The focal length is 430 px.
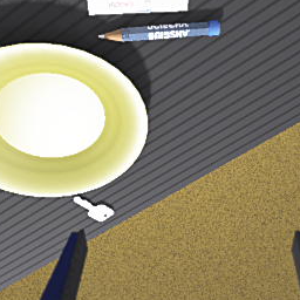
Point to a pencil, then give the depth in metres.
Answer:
[164,32], 0.299 metres

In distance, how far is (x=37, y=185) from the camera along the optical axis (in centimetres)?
38.2

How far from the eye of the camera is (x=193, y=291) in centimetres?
237.5

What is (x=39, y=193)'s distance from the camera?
38.4 centimetres

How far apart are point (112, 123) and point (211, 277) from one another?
2.096 m

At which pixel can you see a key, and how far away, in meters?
[95, 210], 0.433 meters

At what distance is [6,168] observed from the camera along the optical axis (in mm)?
368

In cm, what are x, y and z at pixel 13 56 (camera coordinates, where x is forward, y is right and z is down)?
(29.4, -9.1, -6.3)

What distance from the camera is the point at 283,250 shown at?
2205 mm

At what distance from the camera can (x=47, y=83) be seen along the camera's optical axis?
325 millimetres

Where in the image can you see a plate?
[41,120]

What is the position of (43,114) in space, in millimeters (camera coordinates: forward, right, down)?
(345, -83, -28)

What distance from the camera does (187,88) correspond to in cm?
34.7

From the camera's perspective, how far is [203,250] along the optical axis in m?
2.107
